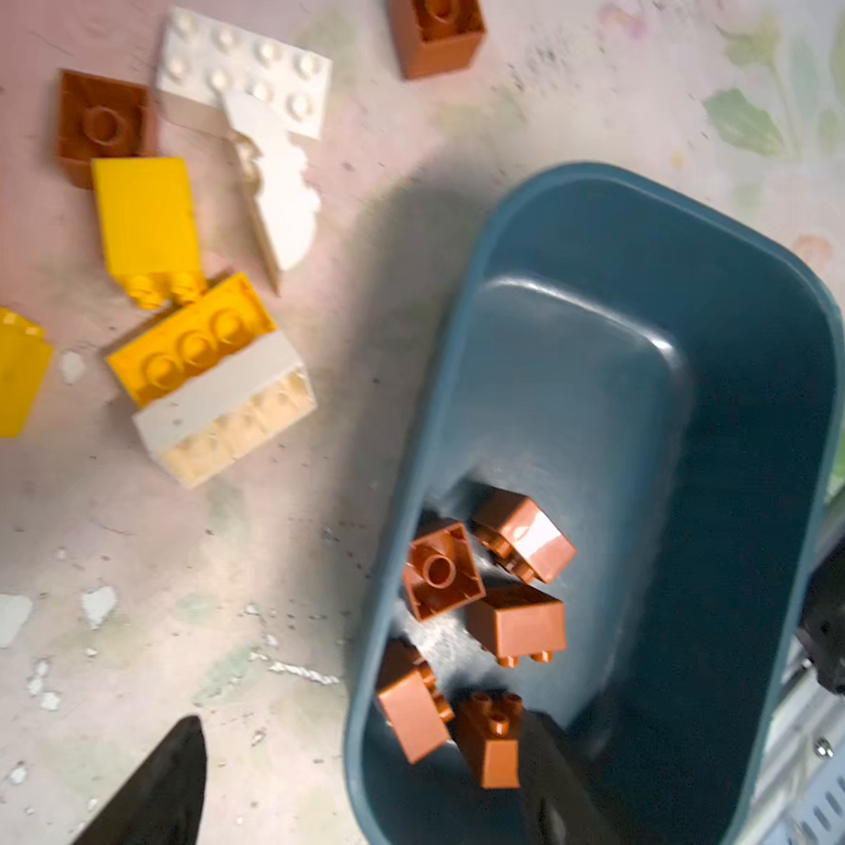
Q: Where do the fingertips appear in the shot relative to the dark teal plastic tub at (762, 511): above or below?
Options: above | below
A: below
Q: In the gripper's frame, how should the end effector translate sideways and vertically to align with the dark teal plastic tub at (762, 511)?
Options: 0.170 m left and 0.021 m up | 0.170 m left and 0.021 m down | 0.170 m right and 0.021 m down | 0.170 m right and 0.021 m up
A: 0.170 m right and 0.021 m down
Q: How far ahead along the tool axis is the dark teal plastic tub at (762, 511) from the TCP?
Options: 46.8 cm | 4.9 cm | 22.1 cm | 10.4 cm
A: 10.4 cm
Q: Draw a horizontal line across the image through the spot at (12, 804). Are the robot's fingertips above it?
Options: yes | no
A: yes
